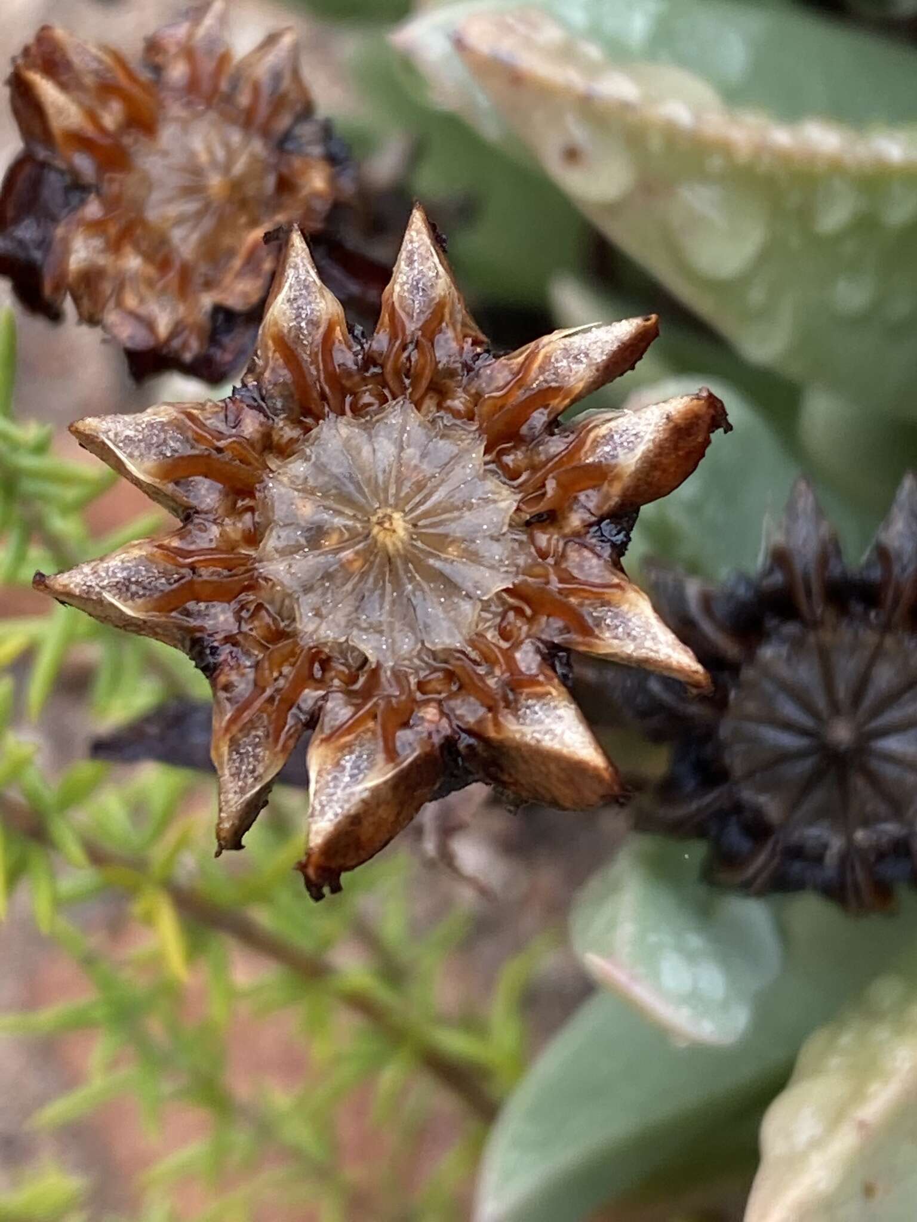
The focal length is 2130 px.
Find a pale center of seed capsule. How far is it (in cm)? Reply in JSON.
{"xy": [388, 533], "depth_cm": 9.4}
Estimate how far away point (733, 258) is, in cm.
12.2
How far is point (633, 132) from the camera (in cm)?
11.5
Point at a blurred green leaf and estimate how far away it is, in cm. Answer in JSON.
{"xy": [676, 943], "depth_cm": 11.8}
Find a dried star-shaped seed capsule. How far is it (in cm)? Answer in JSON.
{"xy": [394, 550], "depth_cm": 9.4}
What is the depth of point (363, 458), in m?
0.095
